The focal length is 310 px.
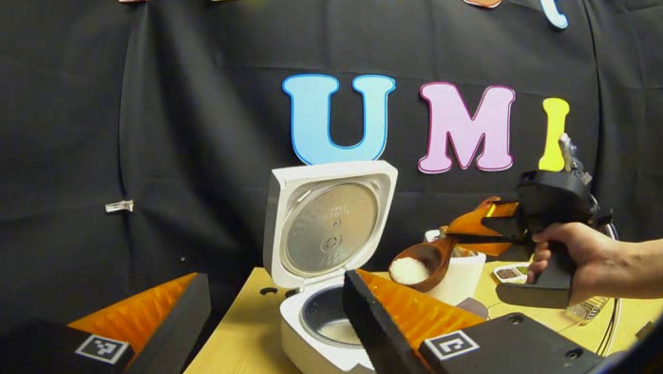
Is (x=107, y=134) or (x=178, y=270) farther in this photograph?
(x=178, y=270)

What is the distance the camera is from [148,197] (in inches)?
32.06

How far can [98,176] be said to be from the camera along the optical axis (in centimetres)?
65.9

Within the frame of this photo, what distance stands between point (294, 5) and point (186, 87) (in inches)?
17.10

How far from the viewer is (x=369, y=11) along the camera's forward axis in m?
0.78

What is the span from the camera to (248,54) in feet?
2.52

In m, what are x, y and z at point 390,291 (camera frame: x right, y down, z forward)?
(0.029, 0.055, 0.132)

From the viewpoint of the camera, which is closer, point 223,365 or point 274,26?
point 223,365

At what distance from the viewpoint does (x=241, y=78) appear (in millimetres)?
783

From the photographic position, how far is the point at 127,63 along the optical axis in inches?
27.56

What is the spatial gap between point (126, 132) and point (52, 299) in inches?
23.68

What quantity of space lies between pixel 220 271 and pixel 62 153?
0.62 metres

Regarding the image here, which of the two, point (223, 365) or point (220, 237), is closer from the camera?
point (223, 365)

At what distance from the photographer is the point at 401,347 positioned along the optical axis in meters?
0.09

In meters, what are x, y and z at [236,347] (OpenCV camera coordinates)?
(-0.164, 0.376, 0.515)

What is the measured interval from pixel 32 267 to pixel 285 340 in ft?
1.93

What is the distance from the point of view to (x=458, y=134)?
2.870 ft

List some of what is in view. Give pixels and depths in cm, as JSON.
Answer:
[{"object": "open rice cooker", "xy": [327, 350], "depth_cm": 36.6}]
